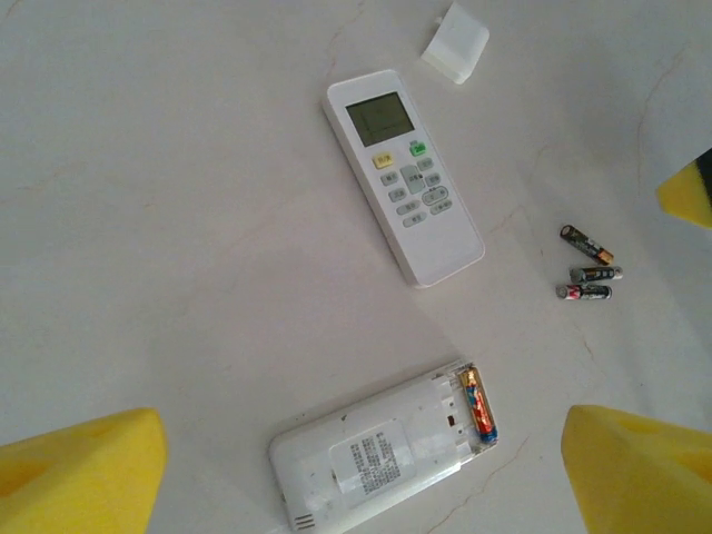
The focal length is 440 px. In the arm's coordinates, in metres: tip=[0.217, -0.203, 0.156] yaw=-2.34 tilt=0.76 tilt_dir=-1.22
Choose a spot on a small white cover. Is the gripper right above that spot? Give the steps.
Small white cover: pixel (456, 42)
Going straight down, the gripper lands at: (258, 394)
Offset right in the picture ~ 0.124 m
Offset up in the picture ~ 0.230 m
Picture right, in the arm's axes = (cos(yaw), sin(yaw)) = (cos(-2.34), sin(-2.34)) = (-0.696, -0.718)
Picture up, in the arm's axes = (-sin(yaw), cos(yaw)) = (0.718, -0.696)
Move = offset right * picture right + offset up * picture up = 0.124 * (-0.696, -0.718) + 0.230 * (0.718, -0.696) = (0.079, -0.249) m
New position = tip + move = (0.217, -0.203) + (0.079, -0.249) = (0.296, -0.452) m
Distance to move = sqrt(0.079**2 + (-0.249)**2) = 0.261 m
Lined up (within 0.02 m)? 0.261 >= 0.02, so no
